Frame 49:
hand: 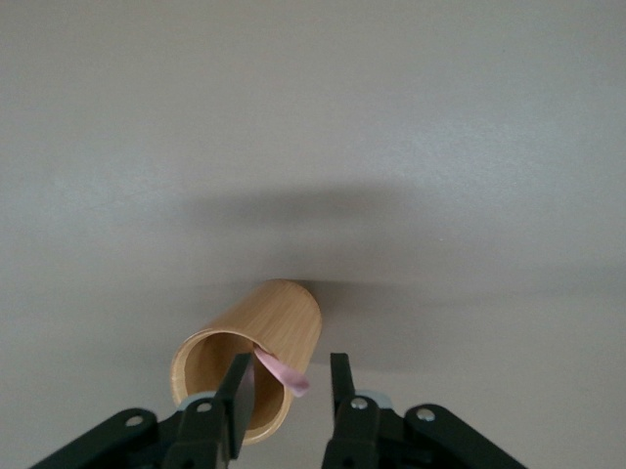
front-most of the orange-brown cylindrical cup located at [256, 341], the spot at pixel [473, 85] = orange-brown cylindrical cup located at [256, 341]
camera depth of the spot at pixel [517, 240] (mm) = 316
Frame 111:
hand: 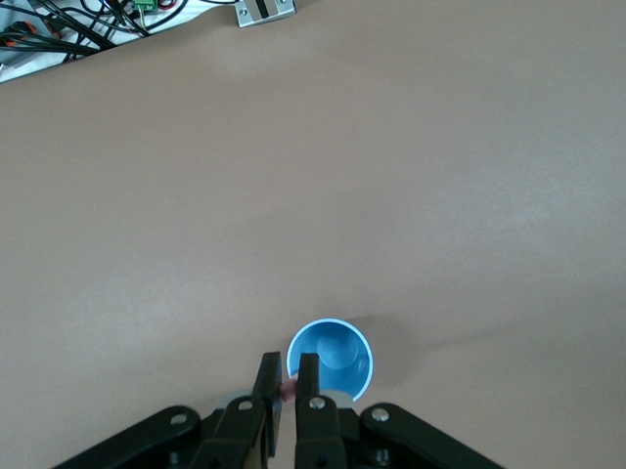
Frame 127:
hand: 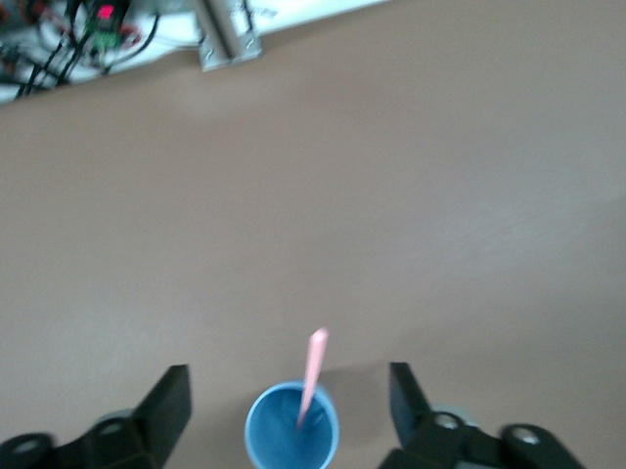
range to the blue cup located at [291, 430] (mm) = 383
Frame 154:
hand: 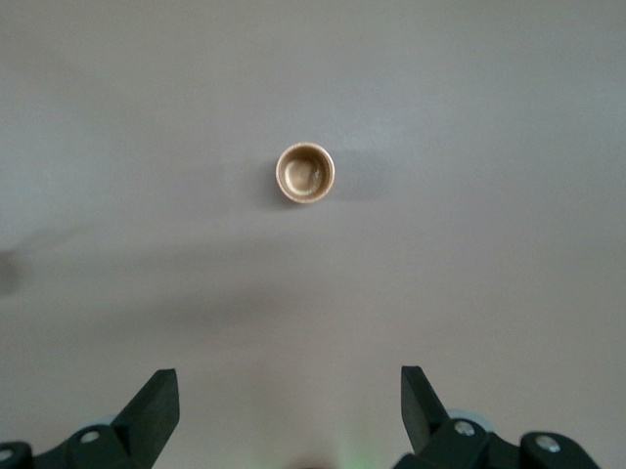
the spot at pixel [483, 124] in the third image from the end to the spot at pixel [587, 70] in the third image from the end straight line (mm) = 137
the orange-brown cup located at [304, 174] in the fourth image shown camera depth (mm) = 632
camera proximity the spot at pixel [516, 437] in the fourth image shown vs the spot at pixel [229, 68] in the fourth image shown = spot at pixel [229, 68] in the fourth image shown
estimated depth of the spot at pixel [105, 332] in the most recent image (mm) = 667
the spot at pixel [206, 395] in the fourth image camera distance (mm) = 694
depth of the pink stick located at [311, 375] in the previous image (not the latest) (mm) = 342
